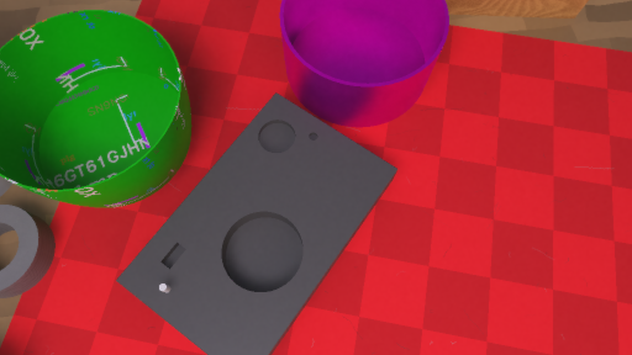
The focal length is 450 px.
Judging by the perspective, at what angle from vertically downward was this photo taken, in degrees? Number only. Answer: 21
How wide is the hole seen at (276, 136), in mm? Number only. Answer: 24
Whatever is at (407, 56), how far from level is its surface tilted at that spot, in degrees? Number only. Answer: 0
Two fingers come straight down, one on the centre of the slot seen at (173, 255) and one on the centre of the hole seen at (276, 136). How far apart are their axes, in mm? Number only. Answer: 99
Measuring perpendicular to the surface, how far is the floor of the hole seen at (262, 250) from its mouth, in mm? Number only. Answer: 13
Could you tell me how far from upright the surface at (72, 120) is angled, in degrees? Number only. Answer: 90
